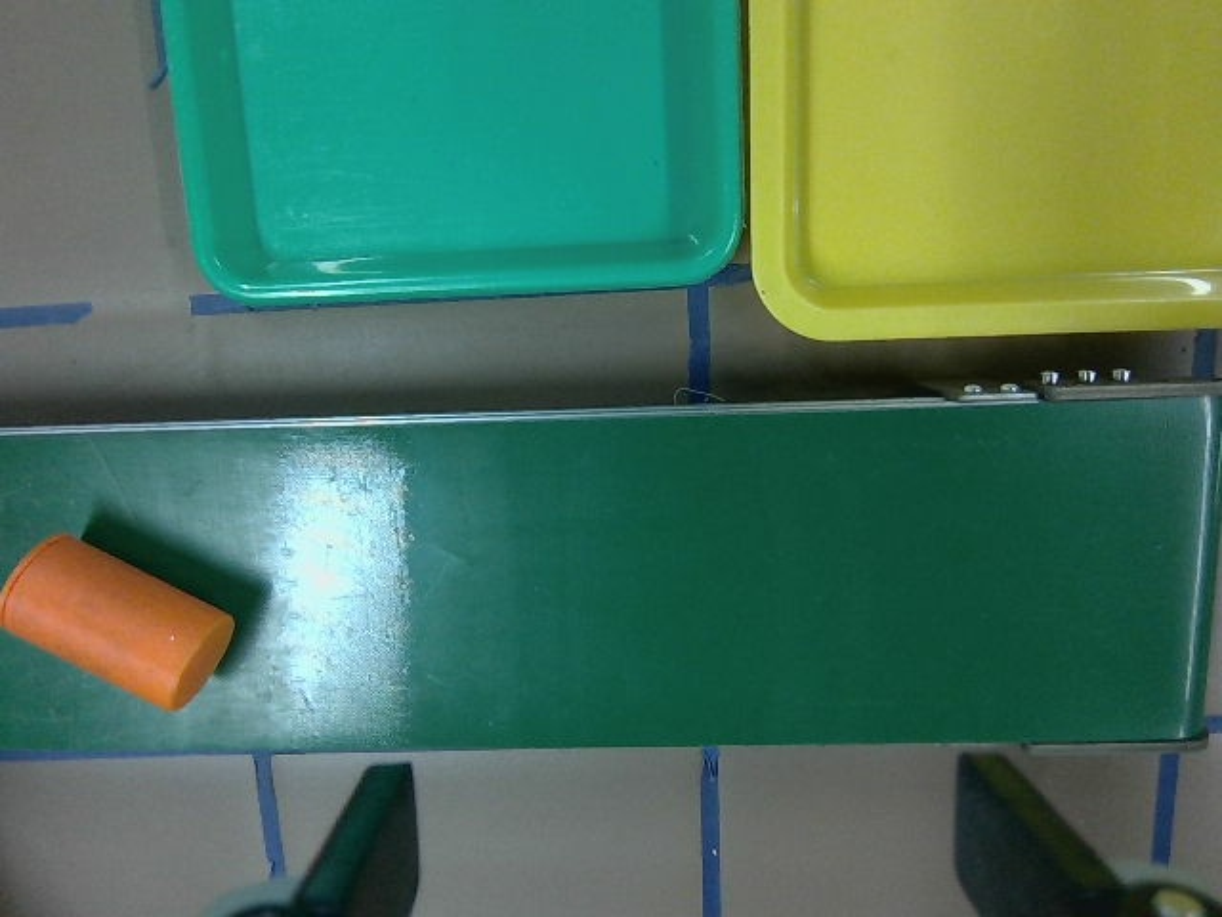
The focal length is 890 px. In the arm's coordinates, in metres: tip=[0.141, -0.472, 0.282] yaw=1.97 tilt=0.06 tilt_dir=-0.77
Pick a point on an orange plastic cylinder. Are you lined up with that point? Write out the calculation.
Orange plastic cylinder: pixel (73, 600)
Spot straight below the gripper: (674, 524)
Gap right in the image: about -0.249 m
Gap up in the image: about -0.023 m
Image right, in the arm's axes = (cos(yaw), sin(yaw)) = (cos(1.97), sin(1.97)) = (-0.389, 0.921)
Image up, in the arm's axes = (-sin(yaw), cos(yaw)) = (-0.921, -0.389)
Move = gap right * image right + gap up * image up = -0.249 * (-0.389, 0.921) + (-0.023) * (-0.921, -0.389) = (0.118, -0.220) m
New position = tip + move = (0.141, -0.472) + (0.118, -0.220) = (0.259, -0.692) m
Length of the move = sqrt(0.118^2 + (-0.220)^2) = 0.250 m
Lined up (within 0.02 m)? 0.250 >= 0.02, so no
